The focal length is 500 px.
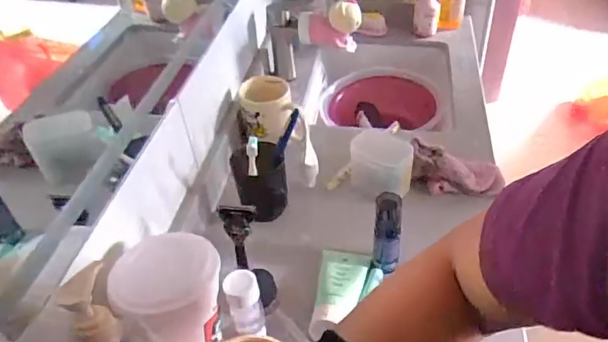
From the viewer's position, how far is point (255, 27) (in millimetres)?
995

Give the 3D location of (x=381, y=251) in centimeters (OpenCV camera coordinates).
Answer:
(10.2, 10.5, 64.0)

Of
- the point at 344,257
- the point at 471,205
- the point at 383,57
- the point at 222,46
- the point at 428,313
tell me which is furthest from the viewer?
the point at 383,57

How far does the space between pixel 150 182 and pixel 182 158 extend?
0.095m

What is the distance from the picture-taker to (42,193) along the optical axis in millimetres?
897

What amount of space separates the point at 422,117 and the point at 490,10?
15.22 inches

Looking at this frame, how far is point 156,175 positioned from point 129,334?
21.7 cm

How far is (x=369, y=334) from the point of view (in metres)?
0.381

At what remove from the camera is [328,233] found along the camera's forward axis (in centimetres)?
77.3

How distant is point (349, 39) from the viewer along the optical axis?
0.948 meters

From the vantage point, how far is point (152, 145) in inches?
24.24

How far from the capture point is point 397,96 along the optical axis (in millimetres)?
1142

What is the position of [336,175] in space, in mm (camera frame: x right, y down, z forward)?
(55, 7, 797)

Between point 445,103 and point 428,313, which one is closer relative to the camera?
point 428,313

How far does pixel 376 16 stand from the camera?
3.687 ft

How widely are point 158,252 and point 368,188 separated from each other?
1.131 feet

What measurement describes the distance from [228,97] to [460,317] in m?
0.588

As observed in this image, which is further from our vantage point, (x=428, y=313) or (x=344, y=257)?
(x=344, y=257)

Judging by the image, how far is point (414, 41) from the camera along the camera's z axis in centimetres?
116.3

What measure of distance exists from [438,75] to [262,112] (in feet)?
1.820

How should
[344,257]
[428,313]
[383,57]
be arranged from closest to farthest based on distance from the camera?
[428,313] < [344,257] < [383,57]

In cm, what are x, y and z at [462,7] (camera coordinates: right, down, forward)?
(39.4, -40.7, 119.2)

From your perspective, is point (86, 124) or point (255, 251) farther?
point (86, 124)
